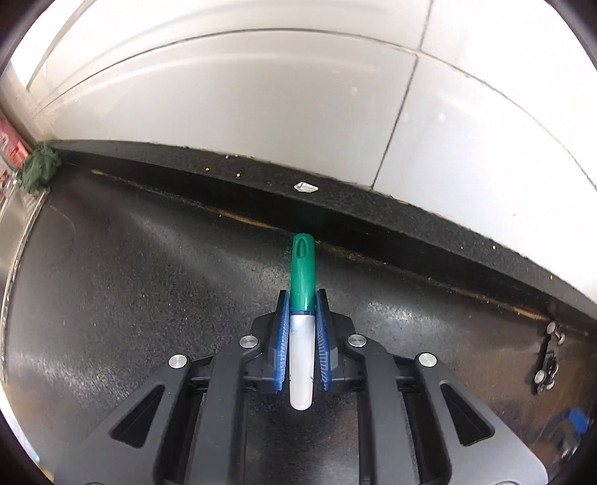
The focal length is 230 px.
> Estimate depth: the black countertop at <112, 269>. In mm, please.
The camera is 143 mm from the black countertop at <112, 269>.
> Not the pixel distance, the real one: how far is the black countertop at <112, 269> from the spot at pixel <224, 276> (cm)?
roughly 10.6 cm
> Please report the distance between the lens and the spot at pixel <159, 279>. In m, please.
It's 0.140 m away.
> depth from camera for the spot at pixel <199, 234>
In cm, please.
About 15.3 cm.
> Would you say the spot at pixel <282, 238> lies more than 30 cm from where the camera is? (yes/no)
No
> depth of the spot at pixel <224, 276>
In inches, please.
Somewhere near 5.6 in.
